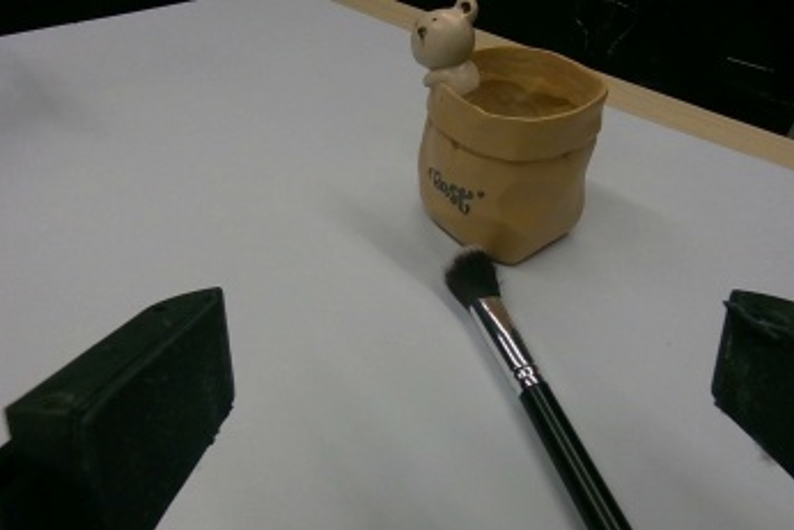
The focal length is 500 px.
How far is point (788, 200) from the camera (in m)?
0.275
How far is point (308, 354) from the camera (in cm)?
20.4
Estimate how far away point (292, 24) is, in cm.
50.6
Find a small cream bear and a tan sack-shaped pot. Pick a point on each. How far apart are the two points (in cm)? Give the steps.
Small cream bear: pixel (444, 40), depth ~ 20.1 cm
Tan sack-shaped pot: pixel (512, 131), depth ~ 19.1 cm
Gap in the image plane ~ 4.8 cm
Depth gap = 20.1 - 19.1 = 1.0 cm
Straight-line distance = sqrt(gap in the image plane**2 + depth gap**2) = sqrt(4.8**2 + 1.0**2) = 4.9 cm
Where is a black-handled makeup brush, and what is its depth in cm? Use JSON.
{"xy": [471, 271], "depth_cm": 21.8}
